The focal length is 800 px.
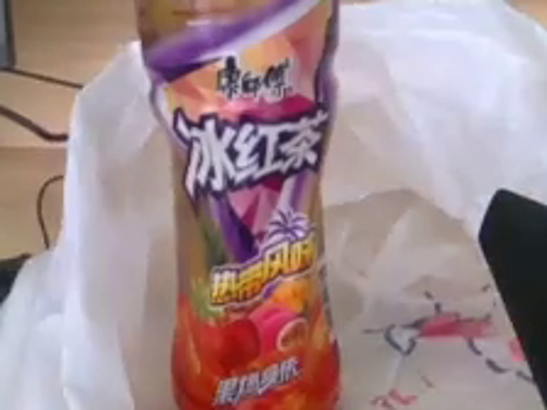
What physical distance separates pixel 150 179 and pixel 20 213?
0.27 metres

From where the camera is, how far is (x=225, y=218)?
27.5cm

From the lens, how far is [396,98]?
383 mm

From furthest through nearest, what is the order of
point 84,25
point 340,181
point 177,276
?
1. point 84,25
2. point 340,181
3. point 177,276

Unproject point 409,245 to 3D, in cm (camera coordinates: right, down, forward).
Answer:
(6.5, 2.1, 41.9)

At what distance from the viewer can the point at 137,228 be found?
0.30 meters

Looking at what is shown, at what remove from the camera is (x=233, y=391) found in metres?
0.30

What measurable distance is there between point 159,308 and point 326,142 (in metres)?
0.10

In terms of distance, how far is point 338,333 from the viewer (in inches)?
14.94

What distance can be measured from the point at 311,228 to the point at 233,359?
0.06 m

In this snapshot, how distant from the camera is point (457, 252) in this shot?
405 millimetres

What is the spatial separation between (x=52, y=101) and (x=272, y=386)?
0.43 m

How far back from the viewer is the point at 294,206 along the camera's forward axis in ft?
0.92

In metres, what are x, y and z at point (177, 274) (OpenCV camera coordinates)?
(-0.038, 0.028, 0.316)

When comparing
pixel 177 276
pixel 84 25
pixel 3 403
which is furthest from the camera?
pixel 84 25

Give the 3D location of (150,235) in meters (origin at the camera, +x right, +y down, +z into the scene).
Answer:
(-0.048, 0.012, 0.308)

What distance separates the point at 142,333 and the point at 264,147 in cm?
8.3

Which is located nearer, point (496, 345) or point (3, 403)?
point (3, 403)

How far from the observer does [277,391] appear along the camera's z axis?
300mm

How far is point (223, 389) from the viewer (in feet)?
0.98

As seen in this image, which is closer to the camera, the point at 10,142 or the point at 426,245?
the point at 426,245

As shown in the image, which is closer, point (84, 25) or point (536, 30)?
point (536, 30)

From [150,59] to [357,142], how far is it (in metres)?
0.15
